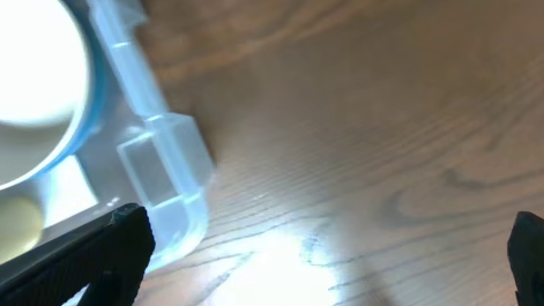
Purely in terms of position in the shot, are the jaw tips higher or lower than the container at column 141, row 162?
In the shot, the jaw tips appear lower than the container at column 141, row 162.
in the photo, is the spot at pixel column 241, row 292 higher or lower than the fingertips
The spot at pixel column 241, row 292 is lower in the photo.
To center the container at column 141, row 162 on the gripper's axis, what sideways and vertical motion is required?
Move the gripper 177 mm to the left and 129 mm down.
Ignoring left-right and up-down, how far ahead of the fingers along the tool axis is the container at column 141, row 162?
227 mm forward.
